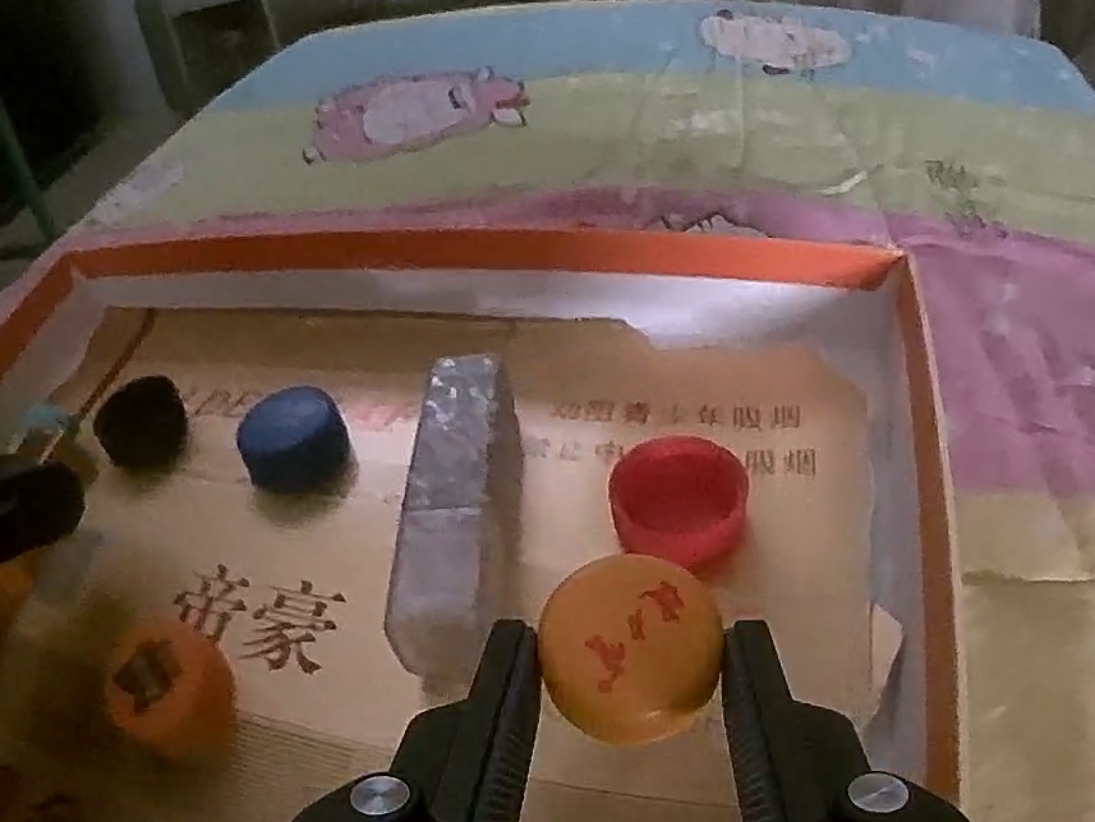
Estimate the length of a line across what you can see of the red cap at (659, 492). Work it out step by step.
Real span ≈ 3.1 cm
Opposite edges: (609, 477), (745, 519)
Span in pixels = sqrt((745 - 609)^2 + (519 - 477)^2) = 142 px
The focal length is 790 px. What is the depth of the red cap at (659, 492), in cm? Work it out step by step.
Distance from the camera = focal length * real span / span in pixels = 790 * 3.1 / 142 = 17.2 cm
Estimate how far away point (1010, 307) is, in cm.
23.5
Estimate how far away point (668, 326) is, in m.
0.223
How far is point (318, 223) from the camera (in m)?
0.295
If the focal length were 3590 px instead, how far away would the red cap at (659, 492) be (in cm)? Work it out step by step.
Distance from the camera = focal length * real span / span in pixels = 3590 * 3.1 / 142 = 78.4 cm
